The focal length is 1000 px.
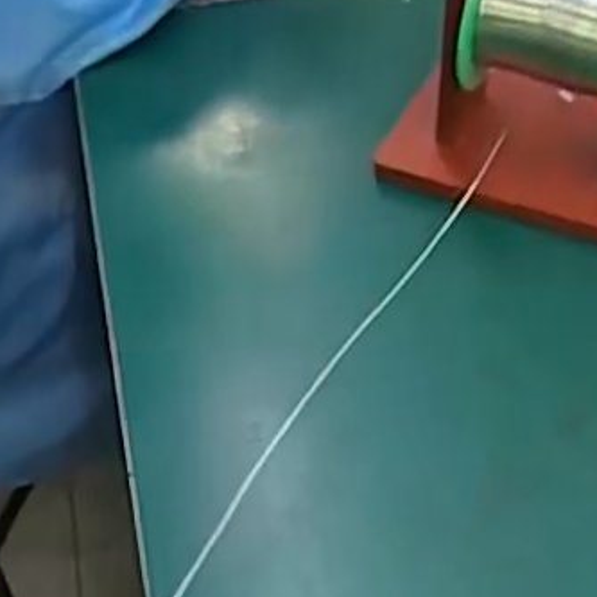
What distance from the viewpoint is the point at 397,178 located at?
0.477 m

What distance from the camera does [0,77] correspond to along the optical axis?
541mm

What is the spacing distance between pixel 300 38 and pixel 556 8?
21.0cm

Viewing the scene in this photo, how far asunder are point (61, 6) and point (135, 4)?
1.80 inches

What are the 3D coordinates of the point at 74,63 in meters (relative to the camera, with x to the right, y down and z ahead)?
(-0.117, -0.123, 0.547)

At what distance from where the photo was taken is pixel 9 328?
0.819 m

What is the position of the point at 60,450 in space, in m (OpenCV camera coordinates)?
(-0.220, 0.142, 0.946)

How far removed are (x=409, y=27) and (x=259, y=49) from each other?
9.1 centimetres

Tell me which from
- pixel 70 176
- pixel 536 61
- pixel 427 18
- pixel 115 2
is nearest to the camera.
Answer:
pixel 536 61

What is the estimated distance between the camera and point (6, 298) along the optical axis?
2.586 feet

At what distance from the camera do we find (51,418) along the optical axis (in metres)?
0.915

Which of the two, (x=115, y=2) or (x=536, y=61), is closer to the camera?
(x=536, y=61)

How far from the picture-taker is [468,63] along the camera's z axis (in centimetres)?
45.0

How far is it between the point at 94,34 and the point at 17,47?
0.134 feet

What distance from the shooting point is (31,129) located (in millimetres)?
719

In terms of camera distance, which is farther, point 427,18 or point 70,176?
point 70,176

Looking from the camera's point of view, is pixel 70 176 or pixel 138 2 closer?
pixel 138 2

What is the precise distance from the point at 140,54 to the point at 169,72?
2.0 centimetres

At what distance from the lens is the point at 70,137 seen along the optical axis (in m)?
0.728

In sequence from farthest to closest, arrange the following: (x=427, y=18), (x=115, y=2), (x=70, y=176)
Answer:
(x=70, y=176)
(x=427, y=18)
(x=115, y=2)

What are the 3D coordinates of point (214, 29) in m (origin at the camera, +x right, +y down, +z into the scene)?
(-0.047, -0.153, 0.591)

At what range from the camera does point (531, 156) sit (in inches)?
19.64

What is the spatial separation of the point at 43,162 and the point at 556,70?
1.388 ft
